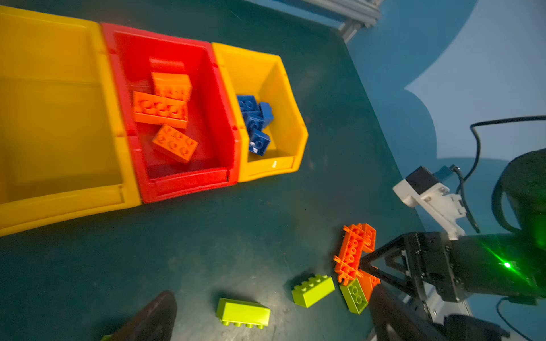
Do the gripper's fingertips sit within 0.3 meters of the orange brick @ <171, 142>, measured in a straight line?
yep
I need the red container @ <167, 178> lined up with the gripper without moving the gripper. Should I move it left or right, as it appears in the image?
right
